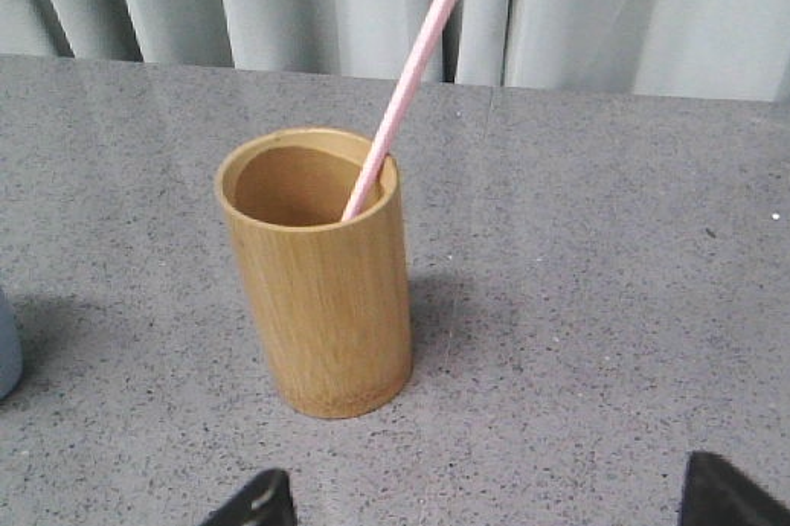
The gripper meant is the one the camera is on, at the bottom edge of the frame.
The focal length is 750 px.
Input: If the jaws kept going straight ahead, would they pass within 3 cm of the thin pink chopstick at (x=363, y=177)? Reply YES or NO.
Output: NO
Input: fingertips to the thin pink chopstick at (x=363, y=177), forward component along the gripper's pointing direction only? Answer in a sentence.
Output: In the pointing direction, the distance still to close between the jaws and the thin pink chopstick at (x=363, y=177) is 247 mm.
